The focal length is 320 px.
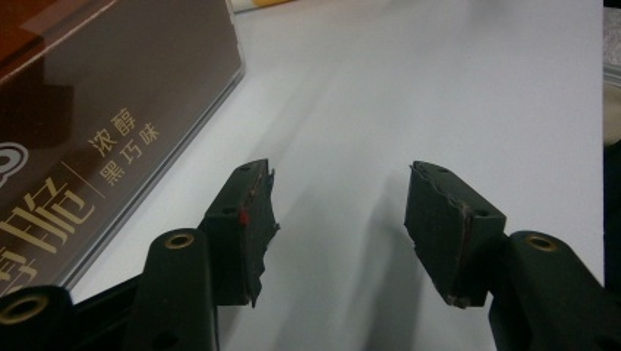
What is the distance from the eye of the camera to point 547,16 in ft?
0.585

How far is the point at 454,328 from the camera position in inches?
3.78

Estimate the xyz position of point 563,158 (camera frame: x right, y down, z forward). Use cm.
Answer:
(10.2, -0.7, 12.8)

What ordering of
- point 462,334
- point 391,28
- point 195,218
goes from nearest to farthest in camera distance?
point 462,334, point 195,218, point 391,28

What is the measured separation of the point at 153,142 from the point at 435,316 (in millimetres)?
110

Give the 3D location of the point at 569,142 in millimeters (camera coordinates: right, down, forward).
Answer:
(108, -14, 132)

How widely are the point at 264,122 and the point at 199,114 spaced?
2.7cm

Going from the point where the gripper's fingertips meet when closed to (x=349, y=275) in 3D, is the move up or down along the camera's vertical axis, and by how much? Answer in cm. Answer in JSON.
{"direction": "down", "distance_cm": 3.1}

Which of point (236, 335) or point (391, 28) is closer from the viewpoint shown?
point (236, 335)

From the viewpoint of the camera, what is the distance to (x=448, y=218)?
70mm

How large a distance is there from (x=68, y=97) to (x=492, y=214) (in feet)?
0.344

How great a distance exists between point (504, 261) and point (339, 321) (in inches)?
2.14

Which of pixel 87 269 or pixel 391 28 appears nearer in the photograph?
pixel 87 269

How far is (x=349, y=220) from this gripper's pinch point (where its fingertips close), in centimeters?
1.5

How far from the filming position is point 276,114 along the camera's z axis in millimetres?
144

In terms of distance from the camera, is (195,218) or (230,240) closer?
(230,240)

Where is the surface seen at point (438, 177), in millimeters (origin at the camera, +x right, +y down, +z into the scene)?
(33, 0, 81)

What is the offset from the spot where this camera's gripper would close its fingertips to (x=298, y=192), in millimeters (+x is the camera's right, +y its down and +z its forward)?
(-15, 4, 11)

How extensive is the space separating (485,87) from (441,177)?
95mm

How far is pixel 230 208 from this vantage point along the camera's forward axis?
0.070 m

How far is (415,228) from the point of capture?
0.087m

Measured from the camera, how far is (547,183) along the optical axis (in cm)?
12.2

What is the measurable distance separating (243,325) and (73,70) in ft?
0.280

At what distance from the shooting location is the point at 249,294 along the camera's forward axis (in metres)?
0.072

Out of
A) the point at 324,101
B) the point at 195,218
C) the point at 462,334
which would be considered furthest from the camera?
the point at 324,101

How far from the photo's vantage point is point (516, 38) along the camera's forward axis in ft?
0.553

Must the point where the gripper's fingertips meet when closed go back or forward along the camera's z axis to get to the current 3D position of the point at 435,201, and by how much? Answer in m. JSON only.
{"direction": "back", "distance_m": 0.036}
